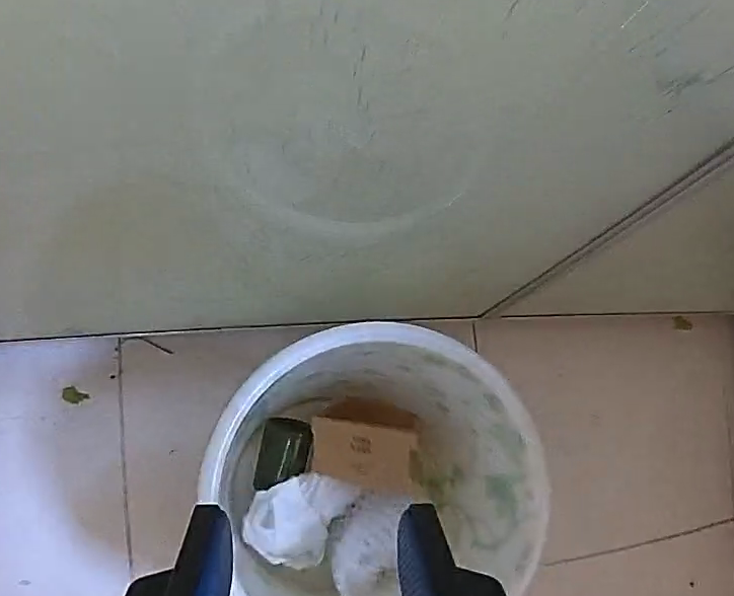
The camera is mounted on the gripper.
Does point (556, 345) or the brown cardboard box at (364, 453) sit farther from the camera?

Point (556, 345)

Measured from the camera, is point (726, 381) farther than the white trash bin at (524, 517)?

Yes

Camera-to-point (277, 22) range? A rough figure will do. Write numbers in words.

Six inches

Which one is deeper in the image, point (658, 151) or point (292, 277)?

Point (292, 277)

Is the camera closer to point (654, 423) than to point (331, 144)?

No

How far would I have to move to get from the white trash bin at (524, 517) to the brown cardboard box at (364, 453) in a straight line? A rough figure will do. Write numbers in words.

Four inches

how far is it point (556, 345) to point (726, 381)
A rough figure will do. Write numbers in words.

Seven inches

